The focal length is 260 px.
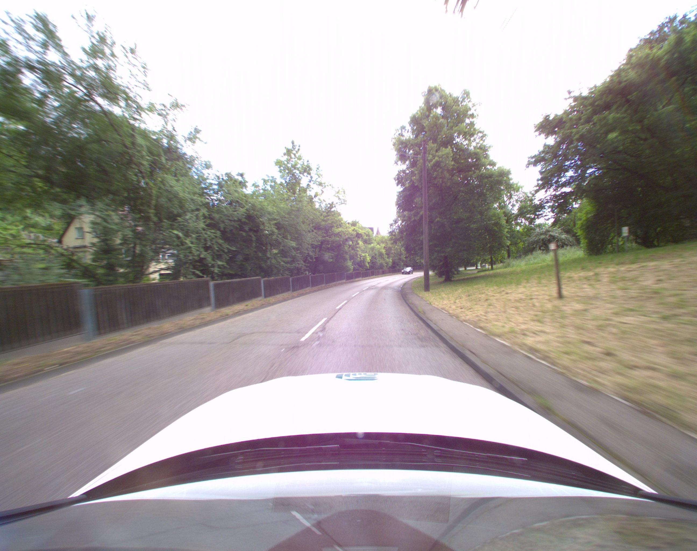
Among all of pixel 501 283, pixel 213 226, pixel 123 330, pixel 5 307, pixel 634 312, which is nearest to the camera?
pixel 5 307

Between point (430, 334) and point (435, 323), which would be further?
point (435, 323)

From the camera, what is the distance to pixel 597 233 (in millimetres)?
21489

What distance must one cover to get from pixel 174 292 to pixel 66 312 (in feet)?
8.80

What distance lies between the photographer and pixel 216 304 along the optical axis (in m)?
9.36

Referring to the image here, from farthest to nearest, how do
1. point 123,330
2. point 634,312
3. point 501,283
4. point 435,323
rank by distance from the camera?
point 501,283 → point 435,323 → point 123,330 → point 634,312

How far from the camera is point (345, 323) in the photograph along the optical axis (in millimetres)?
8050

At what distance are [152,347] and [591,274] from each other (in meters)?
14.4

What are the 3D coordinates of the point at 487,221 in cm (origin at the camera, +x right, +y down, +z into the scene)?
(1076, -416, 2088)

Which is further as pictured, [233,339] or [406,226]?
[406,226]

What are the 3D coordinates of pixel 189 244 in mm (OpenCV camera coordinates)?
(-10029, -1757, 16003)

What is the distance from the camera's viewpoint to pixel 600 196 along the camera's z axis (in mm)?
21075

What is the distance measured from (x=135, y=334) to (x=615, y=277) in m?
13.5

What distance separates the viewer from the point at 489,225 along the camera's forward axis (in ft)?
68.5

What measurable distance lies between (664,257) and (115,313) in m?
17.3

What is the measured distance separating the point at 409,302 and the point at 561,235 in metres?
40.3

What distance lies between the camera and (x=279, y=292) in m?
15.2

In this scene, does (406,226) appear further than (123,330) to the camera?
Yes

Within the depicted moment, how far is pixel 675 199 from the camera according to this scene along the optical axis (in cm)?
1628

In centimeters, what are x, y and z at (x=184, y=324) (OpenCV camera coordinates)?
(-470, 139, 724)

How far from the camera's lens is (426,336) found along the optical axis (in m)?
6.43

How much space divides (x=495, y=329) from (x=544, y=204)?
1974cm

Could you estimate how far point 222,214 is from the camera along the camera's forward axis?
52.4ft
